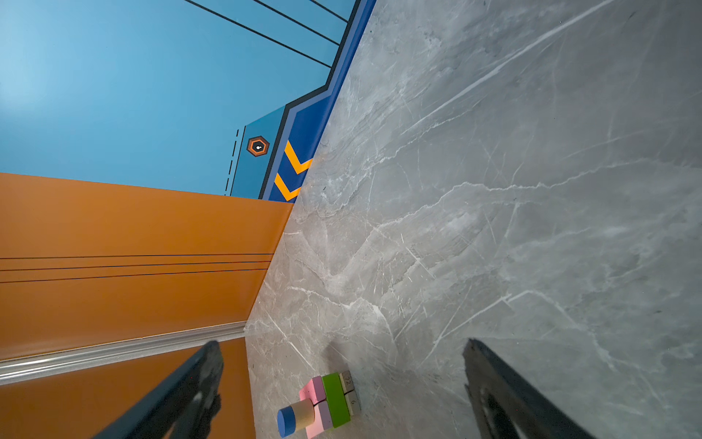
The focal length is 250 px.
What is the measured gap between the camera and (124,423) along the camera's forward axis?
60mm

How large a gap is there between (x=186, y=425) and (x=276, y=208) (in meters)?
0.59

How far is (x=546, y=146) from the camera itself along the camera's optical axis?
19.5cm

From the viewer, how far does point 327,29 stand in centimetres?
42.7

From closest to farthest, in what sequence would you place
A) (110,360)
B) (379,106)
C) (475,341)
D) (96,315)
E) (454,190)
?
(475,341) < (454,190) < (379,106) < (96,315) < (110,360)

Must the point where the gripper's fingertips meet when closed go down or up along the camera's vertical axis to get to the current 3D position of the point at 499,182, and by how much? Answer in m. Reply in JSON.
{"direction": "up", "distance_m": 0.076}

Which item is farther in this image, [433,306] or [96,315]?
[96,315]

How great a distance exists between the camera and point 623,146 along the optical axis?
16.1cm

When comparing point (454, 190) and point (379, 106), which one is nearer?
point (454, 190)

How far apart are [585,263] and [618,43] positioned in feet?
0.46

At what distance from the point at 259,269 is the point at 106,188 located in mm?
433

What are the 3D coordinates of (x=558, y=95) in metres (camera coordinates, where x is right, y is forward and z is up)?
(0.167, 0.190, 0.085)

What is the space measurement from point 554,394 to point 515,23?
0.941 feet

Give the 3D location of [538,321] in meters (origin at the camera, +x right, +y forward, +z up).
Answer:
(0.153, 0.192, -0.079)

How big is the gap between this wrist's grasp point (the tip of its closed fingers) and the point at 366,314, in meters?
0.28

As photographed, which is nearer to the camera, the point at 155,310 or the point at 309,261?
the point at 309,261

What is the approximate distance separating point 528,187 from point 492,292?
0.09 metres

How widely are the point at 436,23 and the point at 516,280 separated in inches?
10.94

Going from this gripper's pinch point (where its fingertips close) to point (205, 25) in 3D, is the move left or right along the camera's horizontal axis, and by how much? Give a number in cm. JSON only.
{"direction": "left", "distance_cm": 20.5}

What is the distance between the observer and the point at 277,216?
0.68 meters

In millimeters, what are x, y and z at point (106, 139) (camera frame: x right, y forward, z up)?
(-397, 412, 115)

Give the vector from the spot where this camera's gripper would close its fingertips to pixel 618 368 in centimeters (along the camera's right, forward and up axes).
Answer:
(17.7, 6.3, -4.3)

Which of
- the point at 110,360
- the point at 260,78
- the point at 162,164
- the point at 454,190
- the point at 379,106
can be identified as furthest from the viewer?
the point at 110,360

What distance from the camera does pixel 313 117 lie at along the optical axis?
0.52 metres

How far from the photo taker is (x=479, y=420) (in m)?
0.09

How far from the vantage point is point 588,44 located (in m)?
0.18

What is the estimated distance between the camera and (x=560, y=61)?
191 millimetres
